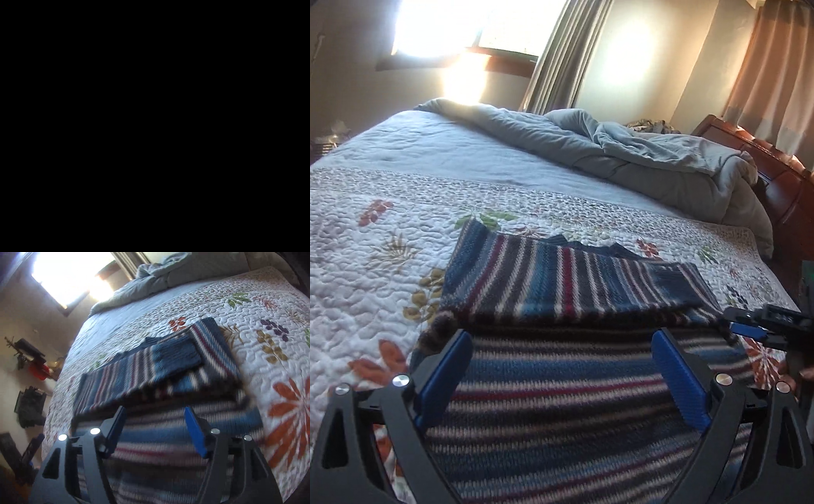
Tell me the distance from the camera to the spot at pixel (170, 461). Roughly is fine. Tell me briefly. Maybe 144 mm.
depth of the spot at pixel (223, 394)
Roughly is fine. Answer in a sentence. It's 154 mm away.
Estimate the distance that separates the spot at pixel (244, 451) and the spot at pixel (149, 378). Roughly is fine. Tell me briefly. About 193 mm, straight-line.
which is nearer, the spot at pixel (252, 426) or the spot at pixel (149, 378)
Answer in a sentence. That's the spot at pixel (252, 426).
Judging by depth only, is the spot at pixel (123, 447) nearer to the viewer than the spot at pixel (76, 339)? Reply YES or NO. YES
Distance from camera to the spot at pixel (244, 451): does it exceed 20 mm? Reply YES or NO. YES
Could you work out the distance between the spot at pixel (123, 447) and the spot at pixel (223, 394)? Roughly is fine. Tell me briefly. Roughly 198 mm in a straight line.
What is the distance between the spot at pixel (76, 339) and the spot at pixel (252, 426), measured point to point? Roughly is fine. Answer in a sentence. It's about 1430 mm.
